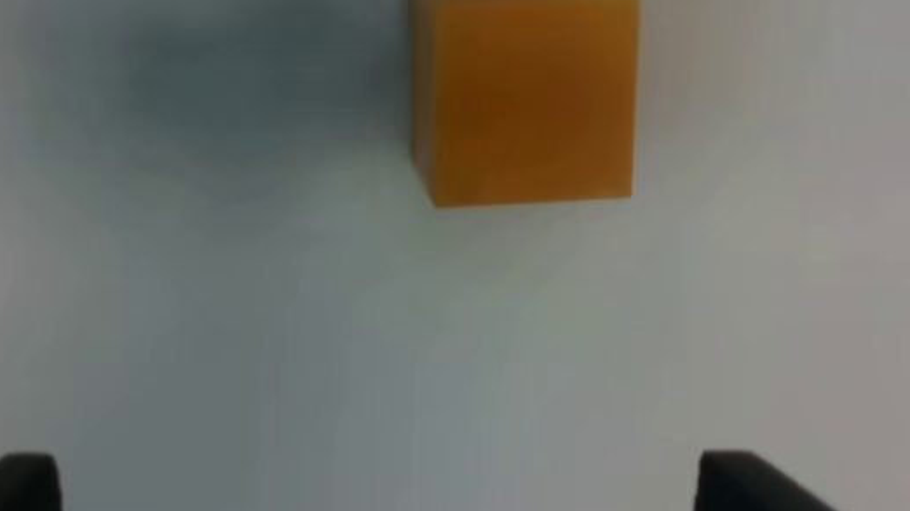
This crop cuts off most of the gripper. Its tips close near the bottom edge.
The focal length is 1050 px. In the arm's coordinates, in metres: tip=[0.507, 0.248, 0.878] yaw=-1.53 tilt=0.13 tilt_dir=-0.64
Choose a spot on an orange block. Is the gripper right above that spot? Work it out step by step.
Orange block: at (523, 70)
Spot straight below the gripper: (325, 174)
Error right in the picture: about 0.038 m
Error up in the picture: about 0.031 m
Picture right, in the arm's axes = (cos(yaw), sin(yaw)) = (cos(-1.53), sin(-1.53)) = (0.041, -0.999)
Picture up, in the arm's axes = (-sin(yaw), cos(yaw)) = (0.999, 0.041)
Move = error right * picture right + error up * picture up = 0.038 * (0.041, -0.999) + 0.031 * (0.999, 0.041) = (0.033, -0.037) m
Goal = tip + move = (0.507, 0.248) + (0.033, -0.037) = (0.540, 0.211) m
Length of the move = sqrt(0.033^2 + (-0.037)^2) = 0.050 m
Lined up (within 0.02 m)? 0.050 >= 0.02, so no
